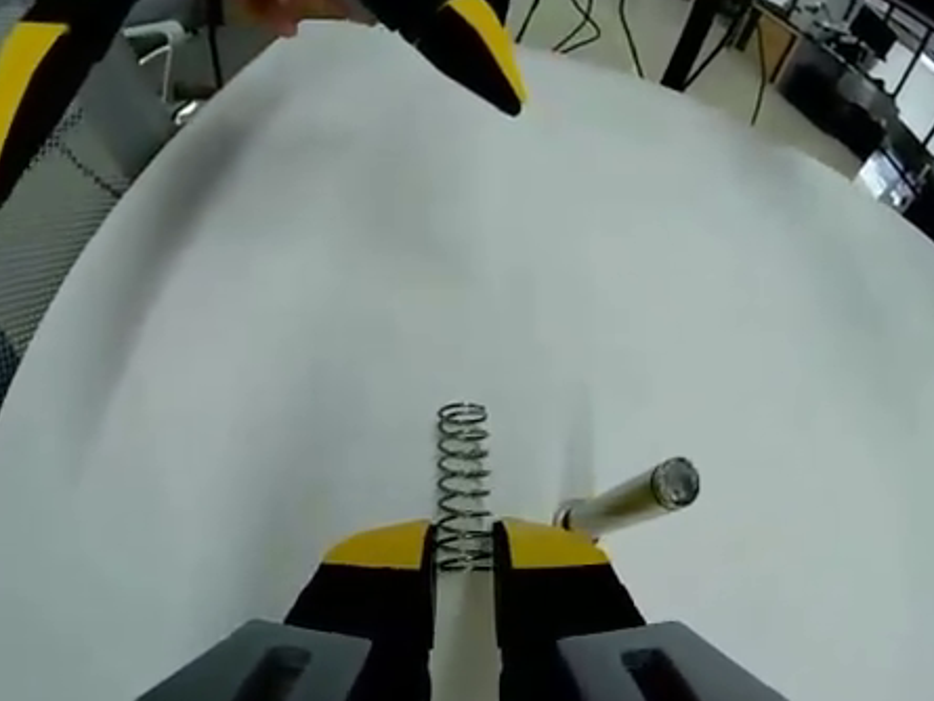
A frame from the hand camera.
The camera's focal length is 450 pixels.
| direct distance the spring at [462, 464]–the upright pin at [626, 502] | 6 cm |
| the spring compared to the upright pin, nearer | The upright pin |
